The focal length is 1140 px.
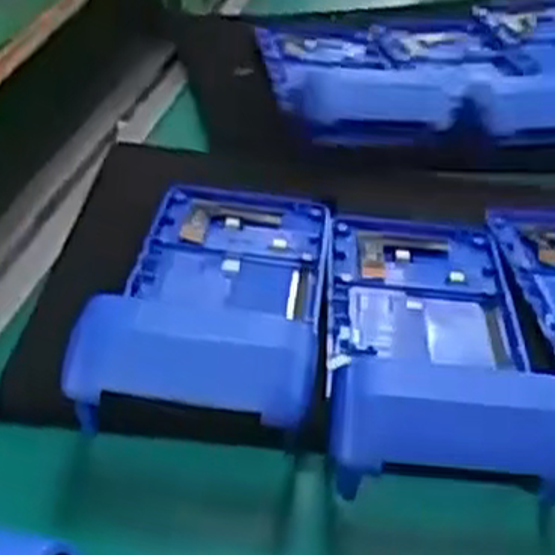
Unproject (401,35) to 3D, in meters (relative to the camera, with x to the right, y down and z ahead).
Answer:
(0.087, -0.169, 0.801)

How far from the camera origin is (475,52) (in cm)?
78.7

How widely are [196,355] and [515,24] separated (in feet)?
1.764

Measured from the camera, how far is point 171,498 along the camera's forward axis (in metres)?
0.389

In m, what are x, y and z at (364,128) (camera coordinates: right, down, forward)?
(0.049, -0.083, 0.642)

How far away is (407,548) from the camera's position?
37.7cm

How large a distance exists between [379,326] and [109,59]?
413 mm

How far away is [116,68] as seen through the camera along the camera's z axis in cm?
83.6

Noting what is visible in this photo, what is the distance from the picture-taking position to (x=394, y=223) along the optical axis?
0.559m

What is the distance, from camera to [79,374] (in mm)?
364

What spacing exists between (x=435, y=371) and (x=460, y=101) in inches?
11.66

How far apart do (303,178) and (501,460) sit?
34.4cm

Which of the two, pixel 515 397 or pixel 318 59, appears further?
pixel 318 59

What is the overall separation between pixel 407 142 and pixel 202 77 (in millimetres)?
188

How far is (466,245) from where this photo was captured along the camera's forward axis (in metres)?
0.547

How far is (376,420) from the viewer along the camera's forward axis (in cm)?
35.3

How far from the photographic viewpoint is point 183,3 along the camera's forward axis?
34.65 inches

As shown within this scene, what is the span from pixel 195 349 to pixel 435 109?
305 mm

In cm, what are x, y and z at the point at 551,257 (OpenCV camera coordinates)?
(13.1, -1.0, 54.1)

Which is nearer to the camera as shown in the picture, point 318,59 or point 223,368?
point 223,368
